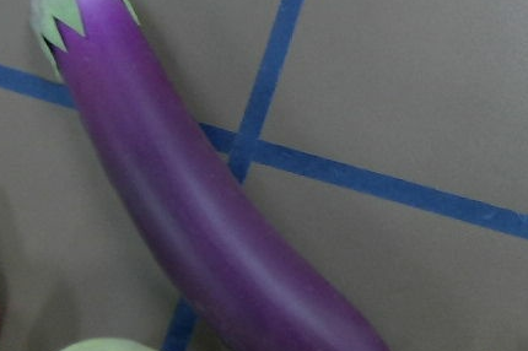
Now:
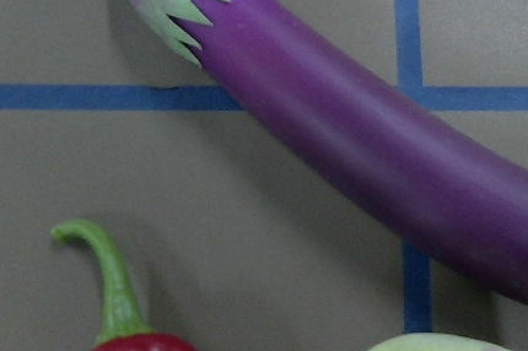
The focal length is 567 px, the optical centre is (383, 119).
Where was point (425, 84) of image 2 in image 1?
[260, 137]
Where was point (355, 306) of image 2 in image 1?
[135, 308]
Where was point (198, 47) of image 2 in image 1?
[56, 66]
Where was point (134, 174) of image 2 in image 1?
[7, 147]
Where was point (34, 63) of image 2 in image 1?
out of view
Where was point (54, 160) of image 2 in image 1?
out of view
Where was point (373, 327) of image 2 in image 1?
[144, 329]
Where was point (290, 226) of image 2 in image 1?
[108, 226]
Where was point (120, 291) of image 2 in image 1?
out of view
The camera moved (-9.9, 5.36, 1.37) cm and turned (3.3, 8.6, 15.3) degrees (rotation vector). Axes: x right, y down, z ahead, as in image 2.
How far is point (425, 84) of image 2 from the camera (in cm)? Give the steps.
Same point in image 1: (260, 137)
Lens distortion: small
Corrected for the turn = (260, 137) rotated by (-3.3, -8.6, -15.3) degrees = (182, 216)
Shift in x = 182 - 425 = -243 px
Pixels from centre = 182 - 383 = -201 px
Depth = (focal length * move right - pixels from centre * move ahead) / shift = (567 * (-9.9) - (-201) * 1.37) / (-243) = (-5613.3 - (-275.37)) / (-243) = -5337.93 / (-243) = 22.0 cm
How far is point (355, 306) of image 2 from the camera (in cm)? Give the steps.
Same point in image 1: (135, 308)
Lens distortion: small
Corrected for the turn = (135, 308) rotated by (-3.3, -8.6, -15.3) degrees = (90, 438)
Shift in x = 90 - 355 = -265 px
Pixels from centre = 90 - 383 = -293 px
Depth = (focal length * move right - pixels from centre * move ahead) / shift = (567 * (-9.9) - (-293) * 1.37) / (-265) = (-5613.3 - (-401.41)) / (-265) = -5211.89 / (-265) = 19.7 cm
